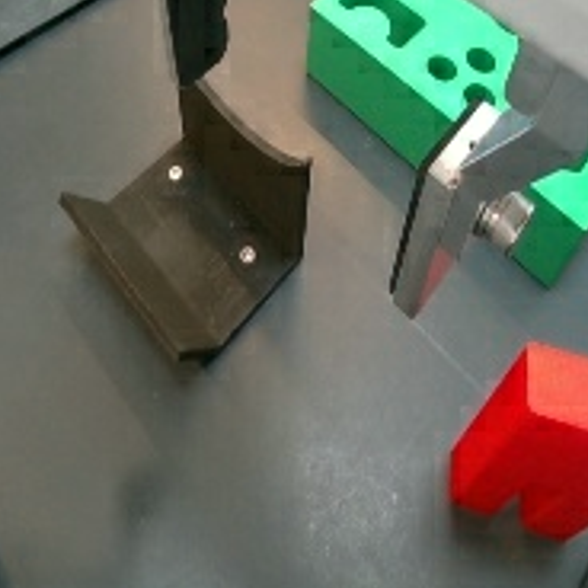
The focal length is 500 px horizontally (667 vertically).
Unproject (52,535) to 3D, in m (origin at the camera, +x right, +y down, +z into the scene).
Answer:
(-0.129, 0.097, 0.266)

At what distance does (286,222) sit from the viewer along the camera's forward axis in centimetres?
31.9

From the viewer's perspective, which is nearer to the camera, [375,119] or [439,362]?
[439,362]

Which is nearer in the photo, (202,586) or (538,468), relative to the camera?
(538,468)

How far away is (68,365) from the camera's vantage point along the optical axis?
11.97 inches

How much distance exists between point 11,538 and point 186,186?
0.196 meters

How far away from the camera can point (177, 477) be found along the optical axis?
283 millimetres

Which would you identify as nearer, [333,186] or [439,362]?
[439,362]

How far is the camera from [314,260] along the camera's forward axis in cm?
34.6

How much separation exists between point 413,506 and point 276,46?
1.003ft

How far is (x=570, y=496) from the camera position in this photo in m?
0.243

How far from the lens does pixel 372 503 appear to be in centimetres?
28.4

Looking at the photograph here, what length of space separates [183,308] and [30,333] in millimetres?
100

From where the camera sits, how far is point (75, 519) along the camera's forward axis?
0.886ft

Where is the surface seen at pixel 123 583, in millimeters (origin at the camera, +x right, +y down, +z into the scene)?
(-89, 112, 260)

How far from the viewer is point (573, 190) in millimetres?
317

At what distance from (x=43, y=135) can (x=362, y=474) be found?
12.00 inches

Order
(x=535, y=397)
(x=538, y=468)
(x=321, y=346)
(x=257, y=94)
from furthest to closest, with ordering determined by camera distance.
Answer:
(x=257, y=94), (x=321, y=346), (x=538, y=468), (x=535, y=397)

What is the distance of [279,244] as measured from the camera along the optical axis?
0.340 meters

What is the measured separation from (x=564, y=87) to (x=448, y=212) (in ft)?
0.111

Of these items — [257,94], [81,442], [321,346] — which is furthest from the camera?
[257,94]

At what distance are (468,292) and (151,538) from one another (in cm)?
22.9

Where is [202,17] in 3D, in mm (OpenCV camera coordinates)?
(-29, -67, 155)
